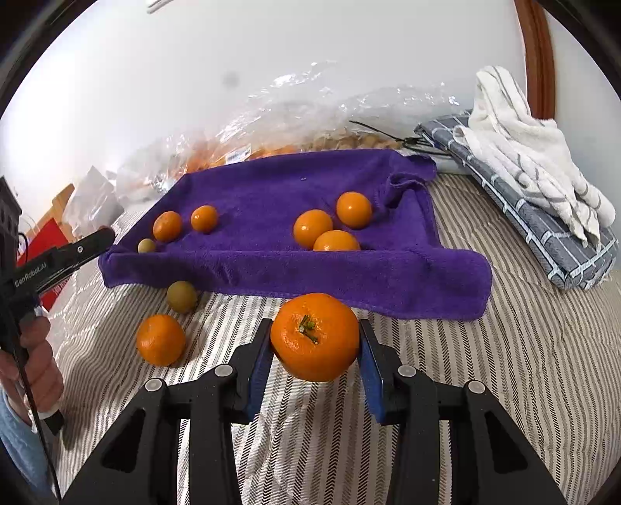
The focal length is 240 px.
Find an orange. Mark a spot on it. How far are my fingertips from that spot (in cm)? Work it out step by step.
Where the fingertips would meet: at (317, 330), depth ~ 12.9 cm
Orange: at (318, 355), depth ~ 9.2 cm
Ahead = object depth - fingertip depth = 9.2 - 12.9 = -3.7 cm
Right of the fingertips ~ 0.0 cm
Down from the fingertips ~ 0.0 cm
Distance = sqrt(ahead**2 + right**2 + down**2) = sqrt((-3.7)**2 + 0.0**2 + 0.0**2) = 3.7 cm
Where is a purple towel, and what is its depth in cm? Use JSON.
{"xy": [402, 274], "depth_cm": 13.9}
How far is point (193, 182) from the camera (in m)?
0.339
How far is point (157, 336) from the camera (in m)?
0.133
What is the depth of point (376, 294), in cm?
15.1
